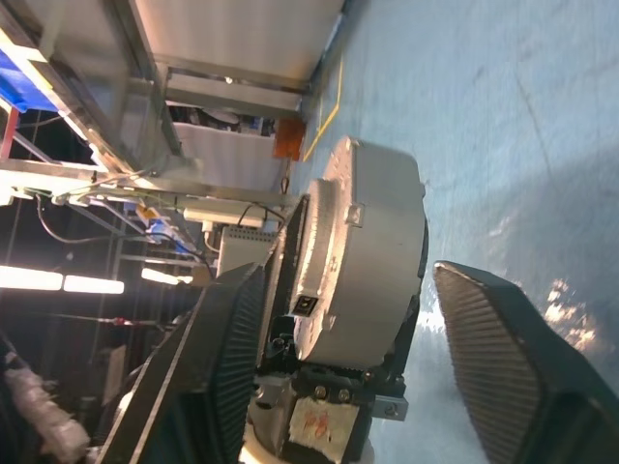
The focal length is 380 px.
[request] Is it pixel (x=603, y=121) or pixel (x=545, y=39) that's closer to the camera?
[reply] pixel (x=603, y=121)
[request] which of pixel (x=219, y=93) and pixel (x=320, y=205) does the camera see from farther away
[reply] pixel (x=219, y=93)
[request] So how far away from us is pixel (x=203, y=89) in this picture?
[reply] roughly 103.1 centimetres
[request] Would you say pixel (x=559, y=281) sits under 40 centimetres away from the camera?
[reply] yes
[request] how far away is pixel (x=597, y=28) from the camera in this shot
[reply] roughly 17.0 centimetres
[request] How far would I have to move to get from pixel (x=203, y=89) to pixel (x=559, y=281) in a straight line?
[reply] roughly 103.6 centimetres
